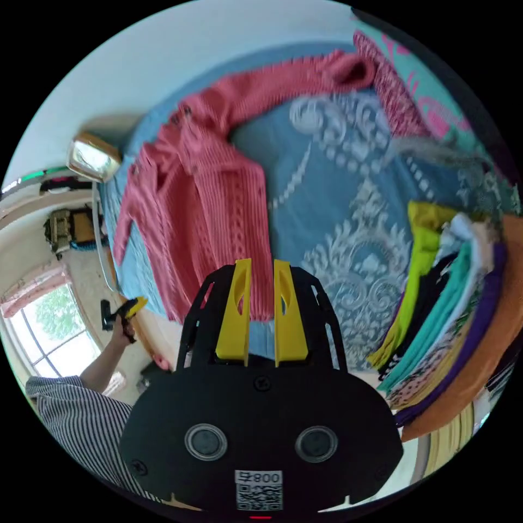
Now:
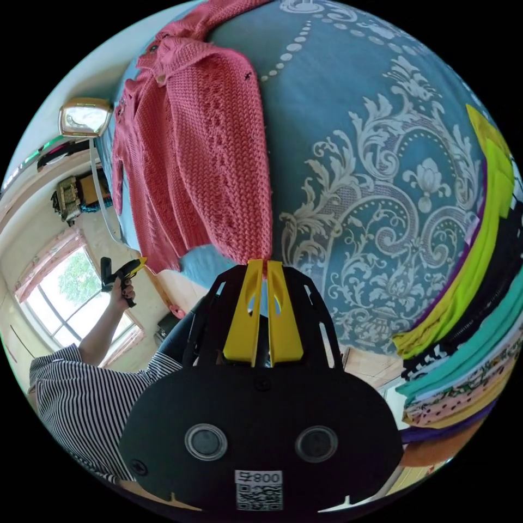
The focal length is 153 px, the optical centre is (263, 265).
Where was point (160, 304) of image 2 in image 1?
[143, 353]
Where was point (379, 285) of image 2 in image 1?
[348, 326]
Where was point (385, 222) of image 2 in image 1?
[346, 292]
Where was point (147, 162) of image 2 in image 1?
[172, 238]
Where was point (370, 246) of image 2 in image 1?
[338, 306]
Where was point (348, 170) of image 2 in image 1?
[323, 268]
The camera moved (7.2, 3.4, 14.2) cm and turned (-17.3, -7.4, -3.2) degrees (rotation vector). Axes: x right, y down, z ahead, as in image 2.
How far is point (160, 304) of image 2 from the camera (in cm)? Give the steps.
Match in image 1: (143, 353)
Lens distortion: too large to triangulate
Depth: about 356.4 cm
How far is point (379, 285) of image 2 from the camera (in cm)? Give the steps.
Match in image 1: (348, 326)
Lens distortion: too large to triangulate
Depth: about 19.4 cm
